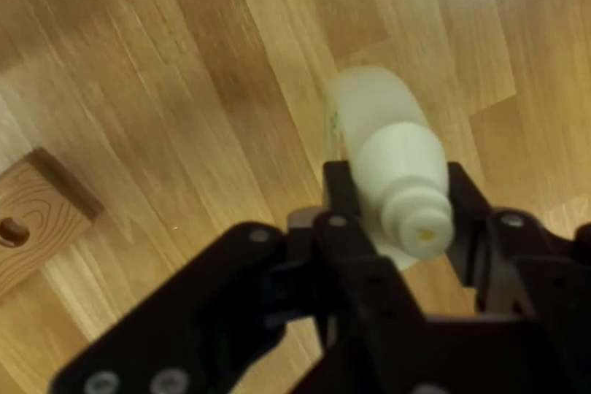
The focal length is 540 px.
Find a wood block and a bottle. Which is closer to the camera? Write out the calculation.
Wood block: pixel (28, 216), depth: about 21.8 cm
Bottle: pixel (381, 137), depth: about 15.7 cm
Compare the depths: 15.7 < 21.8
Closer: bottle
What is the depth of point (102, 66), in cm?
21.4
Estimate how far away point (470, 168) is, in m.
0.27
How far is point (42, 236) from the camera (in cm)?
22.2
